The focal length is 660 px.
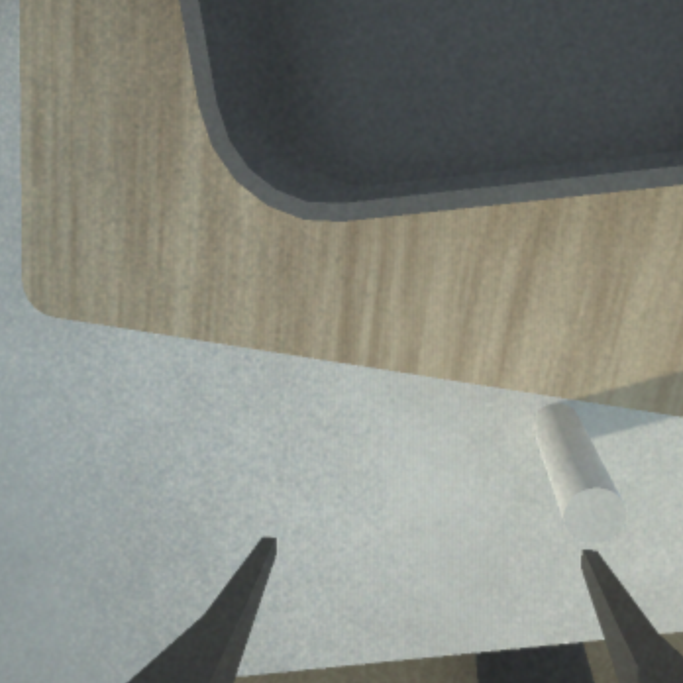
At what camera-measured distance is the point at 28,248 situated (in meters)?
0.245

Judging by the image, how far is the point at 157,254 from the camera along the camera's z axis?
239mm

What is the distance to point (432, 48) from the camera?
8.03 inches

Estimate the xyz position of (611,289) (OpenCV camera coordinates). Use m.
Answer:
(0.093, -0.018, 0.220)

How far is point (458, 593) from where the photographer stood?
0.263m

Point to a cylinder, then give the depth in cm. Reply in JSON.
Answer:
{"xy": [577, 475], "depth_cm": 18.4}

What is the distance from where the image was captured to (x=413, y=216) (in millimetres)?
222

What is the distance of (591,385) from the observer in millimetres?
230

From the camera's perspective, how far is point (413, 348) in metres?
0.236

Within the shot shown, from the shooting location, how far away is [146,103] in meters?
0.225
